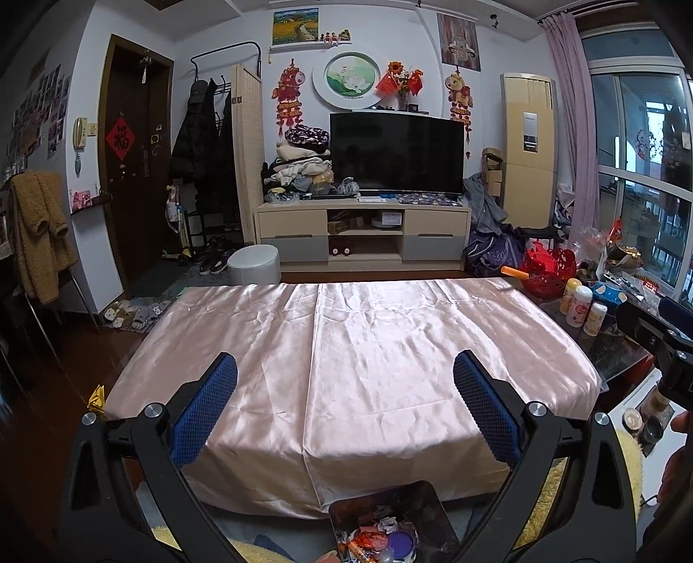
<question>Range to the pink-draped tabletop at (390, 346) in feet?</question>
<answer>Around 1.7 feet</answer>
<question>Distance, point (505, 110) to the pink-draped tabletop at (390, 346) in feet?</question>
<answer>Around 7.0 feet</answer>
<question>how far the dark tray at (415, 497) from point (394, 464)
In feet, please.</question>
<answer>Around 0.4 feet</answer>
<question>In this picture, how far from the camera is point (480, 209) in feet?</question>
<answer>Around 5.8 feet</answer>
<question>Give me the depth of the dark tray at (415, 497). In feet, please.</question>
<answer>Around 1.1 feet</answer>
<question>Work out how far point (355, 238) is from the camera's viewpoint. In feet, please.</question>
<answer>Around 6.3 feet</answer>
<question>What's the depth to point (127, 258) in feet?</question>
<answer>Around 5.4 feet</answer>
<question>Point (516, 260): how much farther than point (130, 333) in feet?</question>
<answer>Around 1.7 feet</answer>
